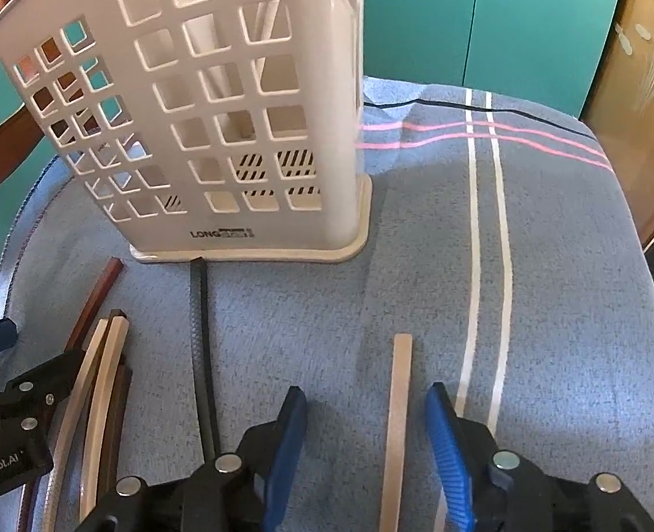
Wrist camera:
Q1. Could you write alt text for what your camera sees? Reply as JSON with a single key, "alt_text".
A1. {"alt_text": "A black gripper with blue pads reaches over a grey-blue cloth with thin stripes, towards a pale wooden stick, with an off-white plastic basket behind and more sticks to the left."}

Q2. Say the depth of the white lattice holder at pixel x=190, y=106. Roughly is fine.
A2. From the viewpoint of this photo, the white lattice holder at pixel x=190, y=106 is 0.10 m away.

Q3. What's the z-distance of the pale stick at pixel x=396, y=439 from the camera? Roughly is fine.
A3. The pale stick at pixel x=396, y=439 is at a depth of 0.10 m.

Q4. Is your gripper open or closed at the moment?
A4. My gripper is open, with a gap between its two fingers.

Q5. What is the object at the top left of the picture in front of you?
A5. It's an off-white plastic basket with a grid of square holes in its sides.

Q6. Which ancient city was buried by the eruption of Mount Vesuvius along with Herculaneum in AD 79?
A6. Pompeii

